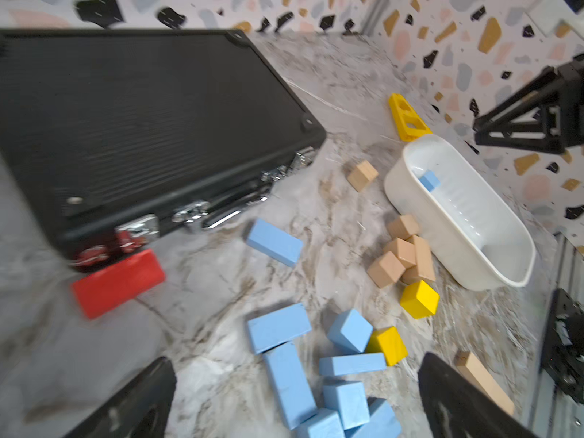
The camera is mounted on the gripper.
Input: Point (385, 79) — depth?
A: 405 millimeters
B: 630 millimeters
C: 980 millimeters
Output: B
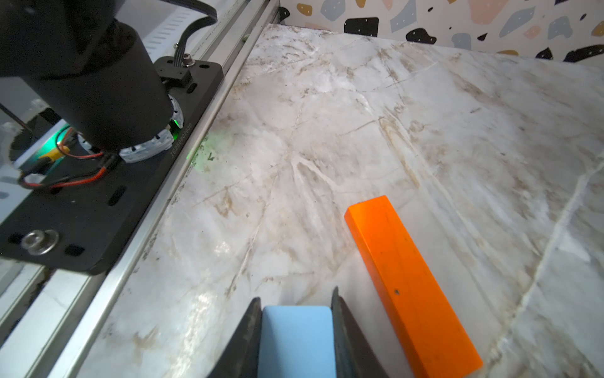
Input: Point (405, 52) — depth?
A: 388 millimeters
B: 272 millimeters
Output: B
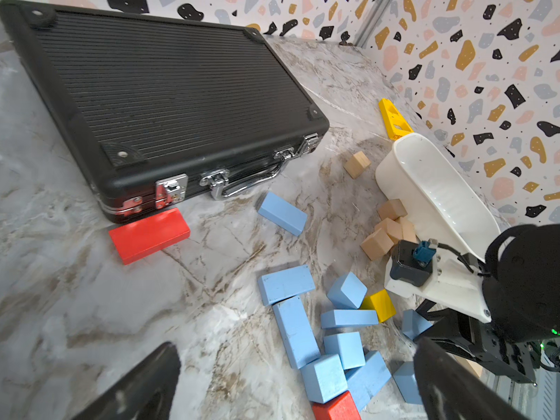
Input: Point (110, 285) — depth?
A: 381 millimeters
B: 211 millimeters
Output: B
